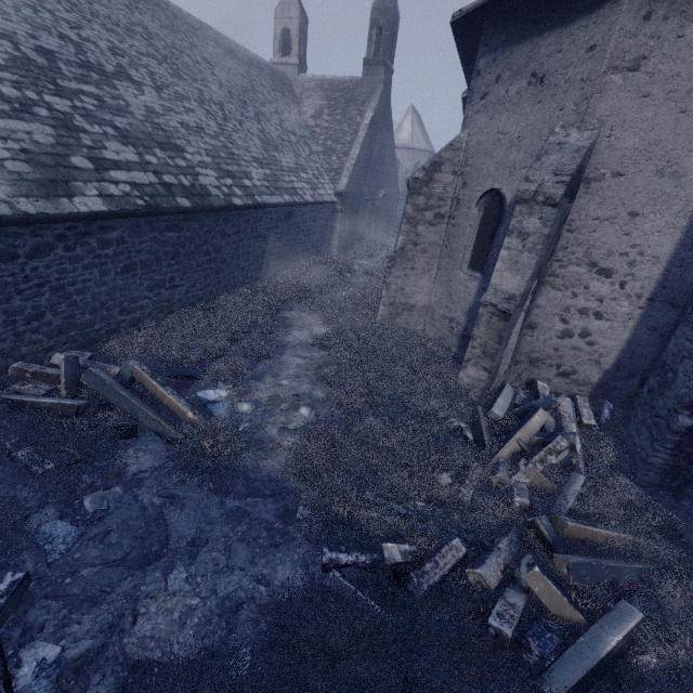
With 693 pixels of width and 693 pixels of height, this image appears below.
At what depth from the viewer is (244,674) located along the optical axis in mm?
2967

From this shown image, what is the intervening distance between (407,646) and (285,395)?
14.1 ft

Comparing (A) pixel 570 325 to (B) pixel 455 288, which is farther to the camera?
(B) pixel 455 288

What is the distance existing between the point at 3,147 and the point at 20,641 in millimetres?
6714

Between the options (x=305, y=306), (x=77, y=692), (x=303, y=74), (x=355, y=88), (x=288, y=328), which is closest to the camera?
(x=77, y=692)

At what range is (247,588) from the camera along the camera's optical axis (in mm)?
3551

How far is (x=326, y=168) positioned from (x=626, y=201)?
14.7 meters

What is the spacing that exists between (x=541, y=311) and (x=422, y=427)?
3578 millimetres

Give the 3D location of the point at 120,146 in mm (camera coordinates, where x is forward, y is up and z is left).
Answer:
(7406, 4270, 4826)

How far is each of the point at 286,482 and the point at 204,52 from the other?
54.7ft

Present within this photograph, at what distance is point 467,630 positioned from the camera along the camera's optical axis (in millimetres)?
3238

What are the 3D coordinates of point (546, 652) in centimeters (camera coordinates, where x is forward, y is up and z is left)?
(309, -273, -178)

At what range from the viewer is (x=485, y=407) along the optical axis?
269 inches

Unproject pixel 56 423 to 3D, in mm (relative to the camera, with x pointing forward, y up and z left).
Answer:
(4805, -1074, 4016)

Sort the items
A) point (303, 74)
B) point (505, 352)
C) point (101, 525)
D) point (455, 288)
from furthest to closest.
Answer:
point (303, 74) > point (455, 288) > point (505, 352) > point (101, 525)

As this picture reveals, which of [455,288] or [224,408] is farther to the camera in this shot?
[455,288]

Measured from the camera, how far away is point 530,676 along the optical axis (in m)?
2.94

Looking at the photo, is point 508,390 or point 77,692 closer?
point 77,692

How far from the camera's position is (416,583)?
3.44 meters

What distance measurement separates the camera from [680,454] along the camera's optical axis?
17.2 feet

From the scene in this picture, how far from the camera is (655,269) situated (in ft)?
19.9

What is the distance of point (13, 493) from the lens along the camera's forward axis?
13.5ft

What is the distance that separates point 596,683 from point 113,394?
662 centimetres
